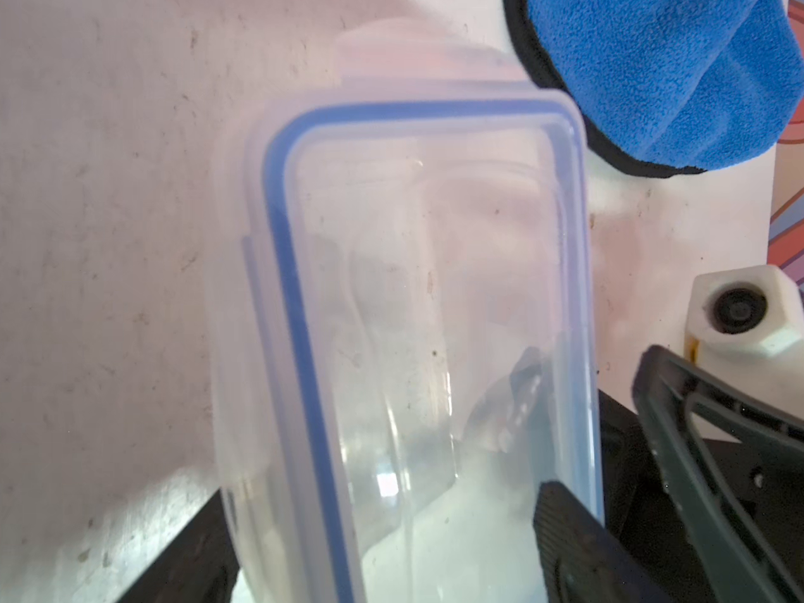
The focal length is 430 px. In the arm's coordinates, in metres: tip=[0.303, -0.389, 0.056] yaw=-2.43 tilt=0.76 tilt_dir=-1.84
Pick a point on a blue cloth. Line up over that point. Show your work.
Blue cloth: pixel (658, 18)
Going straight down, the gripper lands at: (304, 443)
Gap right in the image ~ 0.155 m
Gap up in the image ~ 0.146 m
Image right, in the arm's axes = (cos(yaw), sin(yaw)) = (cos(-2.43), sin(-2.43)) = (-0.757, -0.653)
Image up, in the arm's axes = (-sin(yaw), cos(yaw)) = (0.653, -0.757)
Move = gap right * image right + gap up * image up = 0.155 * (-0.757, -0.653) + 0.146 * (0.653, -0.757) = (-0.022, -0.212) m
Target = tip + move = (0.303, -0.389) + (-0.022, -0.212) = (0.281, -0.601) m
Length of the move = sqrt((-0.022)**2 + (-0.212)**2) = 0.213 m
Lined up before moving (within 0.02 m)? 0.213 >= 0.02, so no
